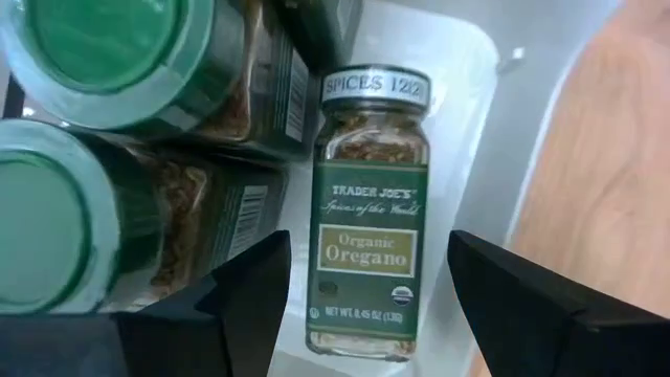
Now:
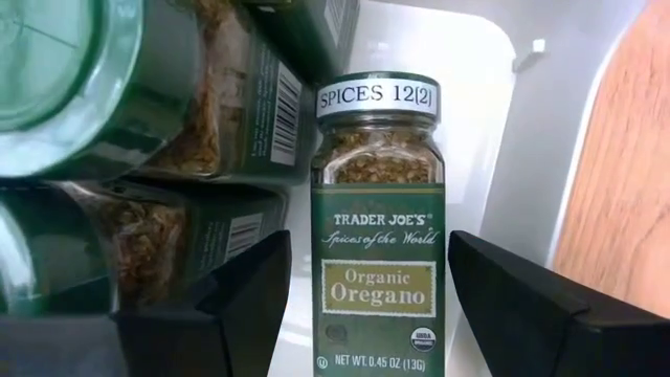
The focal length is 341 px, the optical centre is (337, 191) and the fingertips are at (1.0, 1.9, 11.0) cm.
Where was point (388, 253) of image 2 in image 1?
[377, 221]
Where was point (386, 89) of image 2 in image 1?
[385, 80]
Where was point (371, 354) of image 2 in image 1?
[356, 307]
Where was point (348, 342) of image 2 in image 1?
[337, 296]
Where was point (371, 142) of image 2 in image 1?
[368, 126]
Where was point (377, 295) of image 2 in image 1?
[365, 257]
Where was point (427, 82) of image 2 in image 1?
[420, 76]
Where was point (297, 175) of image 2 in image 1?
[304, 150]
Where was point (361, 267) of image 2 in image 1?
[353, 232]
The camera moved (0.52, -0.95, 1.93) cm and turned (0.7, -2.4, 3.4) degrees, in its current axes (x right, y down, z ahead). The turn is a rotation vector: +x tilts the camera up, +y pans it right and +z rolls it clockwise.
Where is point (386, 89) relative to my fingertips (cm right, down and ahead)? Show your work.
Match in image 1: (385, 80)
Lens distortion: small
Without the rotation = (385, 80) rotated by (-0.7, 2.4, -3.4) degrees = (393, 81)
Disparity in y = 81 − 89 = -8 px, too small to triangulate
Depth by eye ≈ 9.7 cm
Right of the camera = (x − centre x) × depth ÷ focal length = (386 − 337) × 9.7 ÷ 341 = 1.4 cm
Down from the camera = (y − centre y) × depth ÷ focal length = (89 − 191) × 9.7 ÷ 341 = -2.9 cm
Offset = (right, down, depth) − fingertips = (1.4, -2.9, 9.7) − (1.0, 1.9, 11.0) = (0.4, -4.8, -1.3) cm
If I closed now, would that point be between the fingertips? no
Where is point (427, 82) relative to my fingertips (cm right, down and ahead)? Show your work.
Match in image 1: (420, 76)
Lens distortion: small
Without the rotation = (420, 76) rotated by (-0.7, 2.4, -3.4) degrees = (428, 74)
Disparity in y = 74 − 82 = -8 px, too small to triangulate
Depth by eye ≈ 10.1 cm
Right of the camera = (x − centre x) × depth ÷ focal length = (427 − 337) × 10.1 ÷ 341 = 2.7 cm
Down from the camera = (y − centre y) × depth ÷ focal length = (82 − 191) × 10.1 ÷ 341 = -3.2 cm
Offset = (right, down, depth) − fingertips = (2.7, -3.2, 10.1) − (1.0, 1.9, 11.0) = (1.7, -5.1, -0.9) cm
If I closed now, would that point be between the fingertips? no
